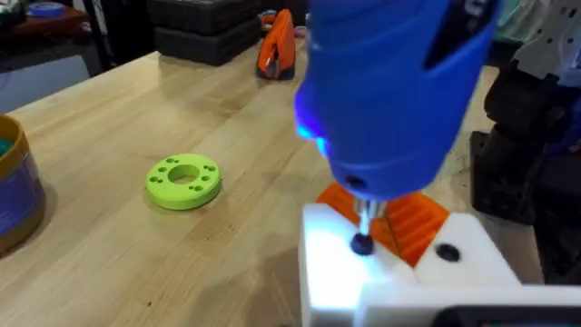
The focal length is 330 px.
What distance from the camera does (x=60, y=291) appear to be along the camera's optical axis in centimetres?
29.8

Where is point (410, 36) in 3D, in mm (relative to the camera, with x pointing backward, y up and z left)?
(-83, 33, -31)

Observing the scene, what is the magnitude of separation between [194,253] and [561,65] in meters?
0.427

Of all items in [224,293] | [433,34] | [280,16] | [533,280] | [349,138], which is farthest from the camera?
[280,16]

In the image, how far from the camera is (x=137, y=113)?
554mm

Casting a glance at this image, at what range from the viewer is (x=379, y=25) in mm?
83

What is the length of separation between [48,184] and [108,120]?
15.8cm

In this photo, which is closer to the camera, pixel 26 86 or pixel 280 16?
pixel 280 16

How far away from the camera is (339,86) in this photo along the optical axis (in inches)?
3.71

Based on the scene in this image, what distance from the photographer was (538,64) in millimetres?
360

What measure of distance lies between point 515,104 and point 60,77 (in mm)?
1578

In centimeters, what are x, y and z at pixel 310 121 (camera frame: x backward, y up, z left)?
(-11.0, 1.5, -0.7)

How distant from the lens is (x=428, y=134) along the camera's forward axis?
100mm

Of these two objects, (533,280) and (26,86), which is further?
(26,86)

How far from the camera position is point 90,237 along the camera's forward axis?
34.6 cm

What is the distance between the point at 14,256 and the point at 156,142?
221mm

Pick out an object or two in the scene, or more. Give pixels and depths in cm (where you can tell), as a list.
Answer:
- dark screw (362, 244)
- white holder (345, 264)
- green disc (183, 180): 42.2 cm
- bucket (14, 192): 30.3 cm

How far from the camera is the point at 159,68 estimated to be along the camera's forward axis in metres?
0.703
